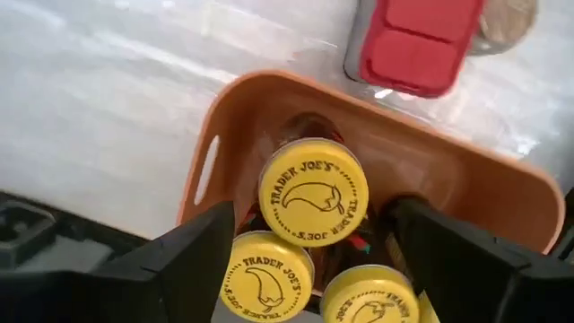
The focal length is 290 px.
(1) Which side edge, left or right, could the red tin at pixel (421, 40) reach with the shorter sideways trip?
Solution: Right.
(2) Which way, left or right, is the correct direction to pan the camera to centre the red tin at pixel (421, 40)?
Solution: Right.
